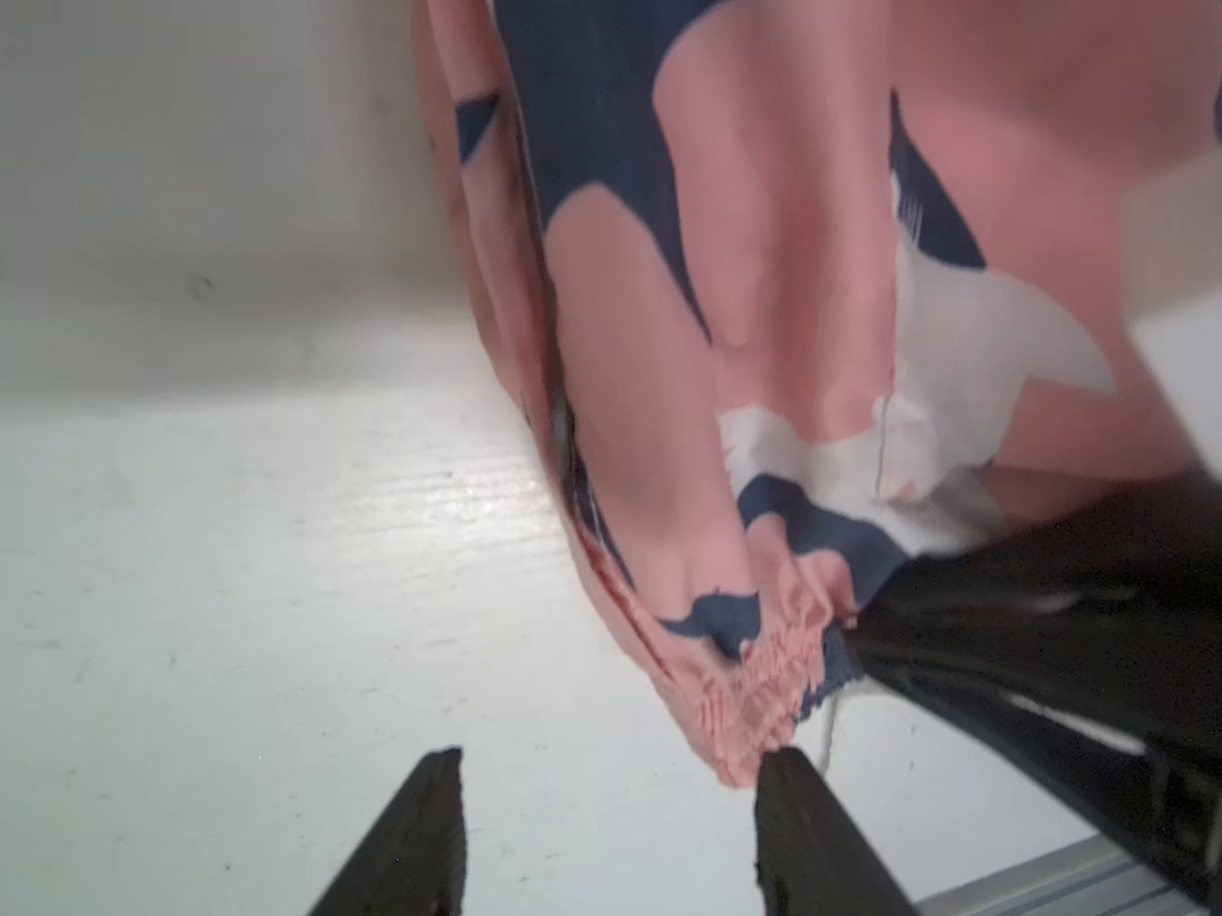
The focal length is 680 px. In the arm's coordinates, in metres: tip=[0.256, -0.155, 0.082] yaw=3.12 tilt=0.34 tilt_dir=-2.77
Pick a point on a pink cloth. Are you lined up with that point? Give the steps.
Pink cloth: at (815, 266)
Spot straight below the gripper: (524, 518)
Gap right in the image ≈ 0.046 m
Gap up in the image ≈ 0.060 m
Image right, in the arm's axes = (cos(yaw), sin(yaw)) = (cos(3.12), sin(3.12)) = (-1.000, 0.022)
Image up, in the arm's axes = (-sin(yaw), cos(yaw)) = (-0.022, -1.000)
Move = gap right * image right + gap up * image up = 0.046 * (-1.000, 0.022) + 0.060 * (-0.022, -1.000) = (-0.047, -0.059) m
Target = tip + move = (0.256, -0.155) + (-0.047, -0.059) = (0.209, -0.214) m
Length of the move = sqrt((-0.047)^2 + (-0.059)^2) = 0.075 m
Lined up (within 0.02 m)? 0.075 >= 0.02, so no
